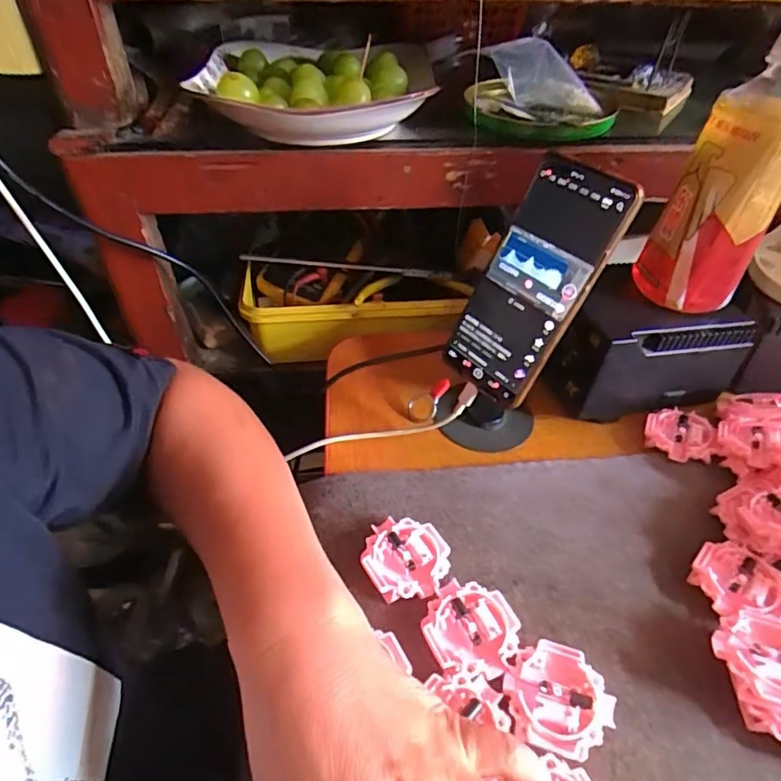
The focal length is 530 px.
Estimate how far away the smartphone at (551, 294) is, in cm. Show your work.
Opposite edges: (601, 170), (482, 393)
True span across the view ≈ 17.7 cm
Apparent span = √((601 - 482)² + (393 - 170)²) = 253 px
Depth = focal length · true span / apparent span = 530 · 17.7 / 253 = 37.1 cm
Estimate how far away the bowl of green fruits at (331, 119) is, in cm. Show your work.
Opposite edges: (180, 86), (439, 91)
True span across the view ≈ 21.7 cm
Apparent span = √((439 - 180)² + (91 - 86)²) = 259 px
Depth = focal length · true span / apparent span = 530 · 21.7 / 259 = 44.4 cm
